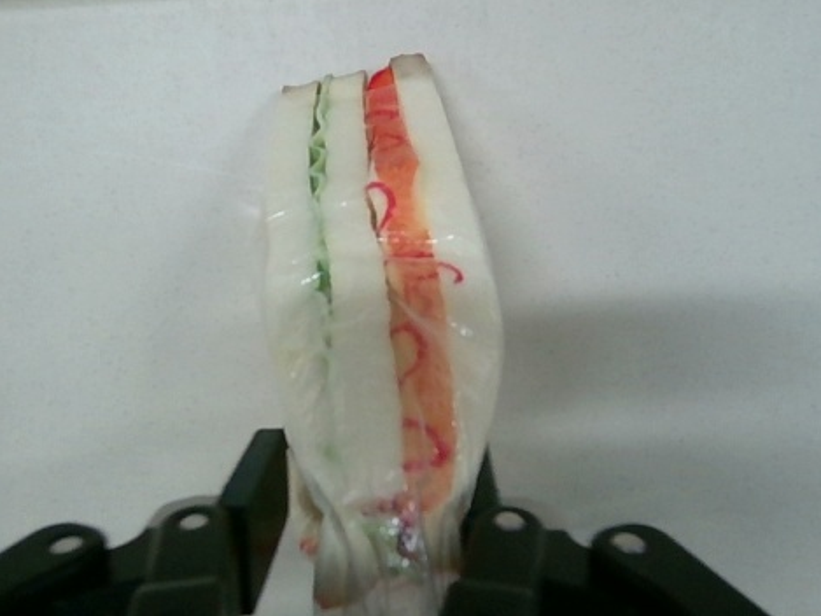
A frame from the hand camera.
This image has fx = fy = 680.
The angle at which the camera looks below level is 82 degrees.
